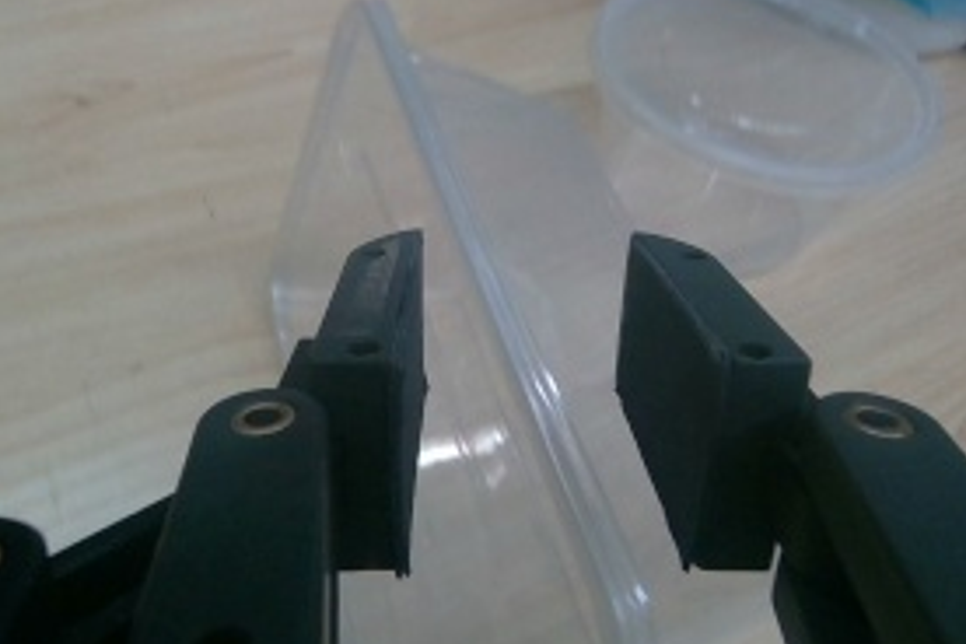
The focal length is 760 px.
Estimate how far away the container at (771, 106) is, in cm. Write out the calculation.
Physical size ≈ 11.0 cm
Edges: (616, 190), (855, 12)
Size in pixels = √((855 − 616)² + (190 − 12)²) = 298 px
Distance = focal length × physical size / size in pixels = 760 × 11.0 / 298 = 28.1 cm
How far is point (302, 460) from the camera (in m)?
0.066
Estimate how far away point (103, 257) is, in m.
0.267
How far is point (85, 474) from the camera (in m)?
0.217
